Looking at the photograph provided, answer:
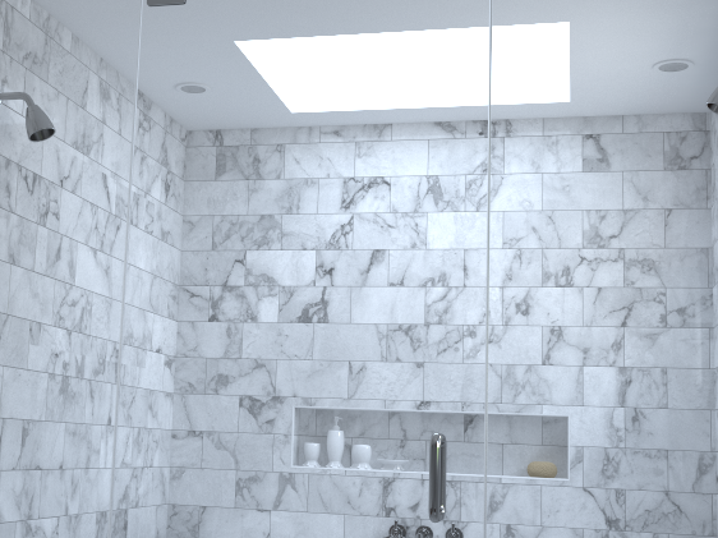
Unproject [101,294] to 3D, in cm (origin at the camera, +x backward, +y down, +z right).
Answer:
(-653, 15, -151)

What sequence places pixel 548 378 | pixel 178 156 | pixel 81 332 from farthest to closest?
pixel 178 156
pixel 548 378
pixel 81 332

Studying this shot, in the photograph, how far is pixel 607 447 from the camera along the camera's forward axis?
648cm

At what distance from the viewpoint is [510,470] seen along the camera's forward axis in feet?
21.3

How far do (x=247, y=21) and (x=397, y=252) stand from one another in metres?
1.73

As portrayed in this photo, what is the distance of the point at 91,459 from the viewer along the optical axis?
5983 mm

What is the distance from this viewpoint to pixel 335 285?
7.06 meters

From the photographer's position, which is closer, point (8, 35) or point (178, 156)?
point (8, 35)

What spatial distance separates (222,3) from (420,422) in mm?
2833

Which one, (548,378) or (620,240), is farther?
(620,240)

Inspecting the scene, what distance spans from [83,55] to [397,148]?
2152 mm

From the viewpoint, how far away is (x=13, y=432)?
222 inches

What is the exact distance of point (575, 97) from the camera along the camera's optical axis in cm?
747

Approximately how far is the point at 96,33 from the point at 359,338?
2613 millimetres

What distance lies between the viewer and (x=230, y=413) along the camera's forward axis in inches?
264

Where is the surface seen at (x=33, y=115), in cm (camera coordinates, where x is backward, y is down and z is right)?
(-645, -89, -189)

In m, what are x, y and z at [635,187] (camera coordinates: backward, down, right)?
(-7.36, -0.52, 1.74)

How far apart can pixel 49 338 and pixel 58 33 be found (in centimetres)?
221

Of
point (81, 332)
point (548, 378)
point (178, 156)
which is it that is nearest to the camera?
point (81, 332)

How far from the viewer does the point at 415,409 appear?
6.58 m

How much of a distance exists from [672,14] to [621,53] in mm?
365

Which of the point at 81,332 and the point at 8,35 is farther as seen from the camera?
the point at 8,35

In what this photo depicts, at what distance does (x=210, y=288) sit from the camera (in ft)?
23.6
